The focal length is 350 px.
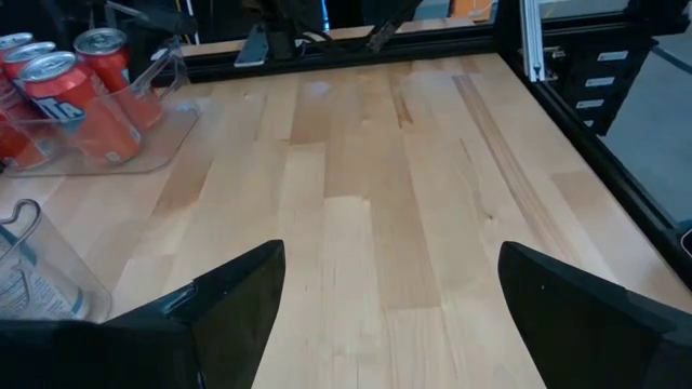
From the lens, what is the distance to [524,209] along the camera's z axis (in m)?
0.334

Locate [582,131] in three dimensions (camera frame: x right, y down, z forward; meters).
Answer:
(0.278, -0.079, 0.413)

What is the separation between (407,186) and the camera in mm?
372

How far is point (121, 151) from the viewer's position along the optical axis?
1.439 ft

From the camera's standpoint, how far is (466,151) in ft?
1.321

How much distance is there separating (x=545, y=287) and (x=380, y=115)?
0.414 meters

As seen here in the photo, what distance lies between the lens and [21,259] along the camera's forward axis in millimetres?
235

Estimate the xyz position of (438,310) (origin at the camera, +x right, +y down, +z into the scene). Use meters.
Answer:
(0.069, 0.087, 0.270)

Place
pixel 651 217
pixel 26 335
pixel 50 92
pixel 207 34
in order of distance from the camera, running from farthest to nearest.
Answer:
pixel 207 34, pixel 50 92, pixel 651 217, pixel 26 335

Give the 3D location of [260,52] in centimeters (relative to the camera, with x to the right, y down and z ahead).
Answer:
(-15.4, -25.2, 60.4)

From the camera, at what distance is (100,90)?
400mm

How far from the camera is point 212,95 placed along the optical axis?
1.835 feet

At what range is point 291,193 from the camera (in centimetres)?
37.9

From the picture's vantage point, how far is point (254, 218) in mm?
359

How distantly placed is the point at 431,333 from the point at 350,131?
276mm

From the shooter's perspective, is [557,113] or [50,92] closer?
[50,92]

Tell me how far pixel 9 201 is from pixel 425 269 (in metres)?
0.489

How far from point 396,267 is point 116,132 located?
375mm

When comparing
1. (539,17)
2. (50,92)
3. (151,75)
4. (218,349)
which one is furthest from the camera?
(539,17)

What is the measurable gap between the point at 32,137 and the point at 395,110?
18.46 inches

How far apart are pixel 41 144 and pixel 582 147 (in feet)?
2.190

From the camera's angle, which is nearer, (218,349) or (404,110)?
(218,349)

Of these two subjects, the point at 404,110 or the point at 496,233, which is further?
the point at 404,110
